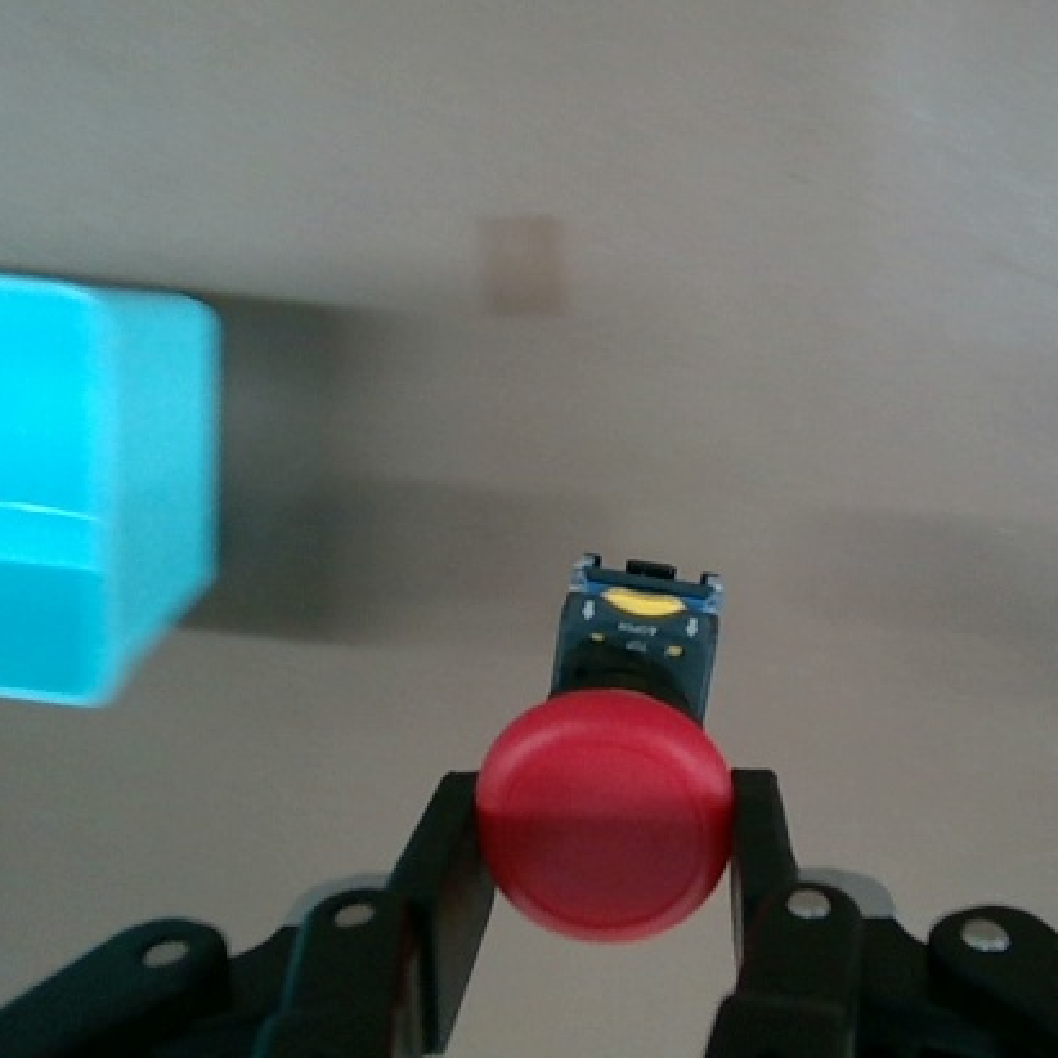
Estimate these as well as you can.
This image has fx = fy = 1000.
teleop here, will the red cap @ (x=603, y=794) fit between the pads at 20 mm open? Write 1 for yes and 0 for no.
0
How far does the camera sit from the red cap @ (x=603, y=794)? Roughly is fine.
6 in
